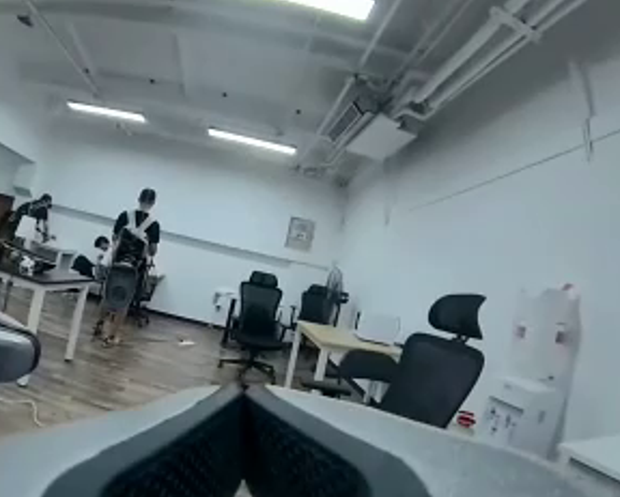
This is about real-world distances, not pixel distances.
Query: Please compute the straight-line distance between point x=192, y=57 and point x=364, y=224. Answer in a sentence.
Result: The real-world distance between point x=192, y=57 and point x=364, y=224 is approximately 123.0 inches.
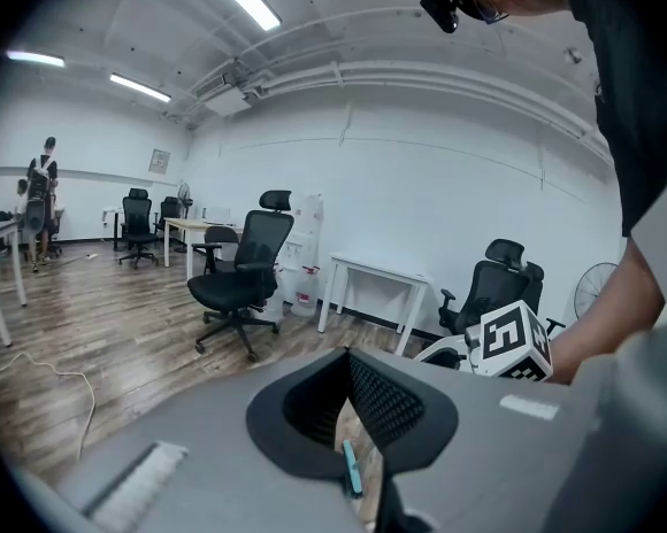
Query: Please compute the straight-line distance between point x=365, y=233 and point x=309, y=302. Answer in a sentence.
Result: The real-world distance between point x=365, y=233 and point x=309, y=302 is approximately 38.5 inches.
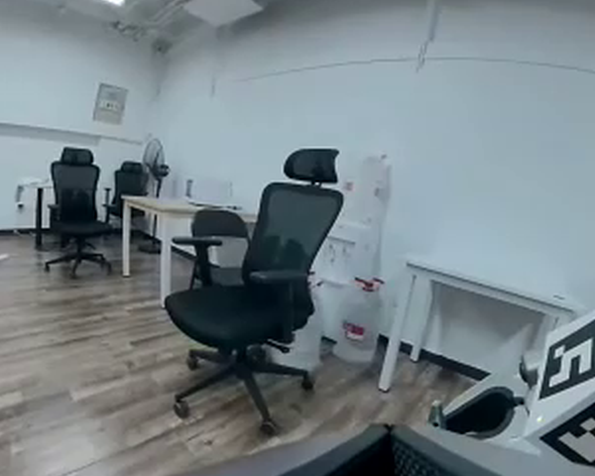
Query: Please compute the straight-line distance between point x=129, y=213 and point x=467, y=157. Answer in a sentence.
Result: The real-world distance between point x=129, y=213 and point x=467, y=157 is approximately 112.8 inches.
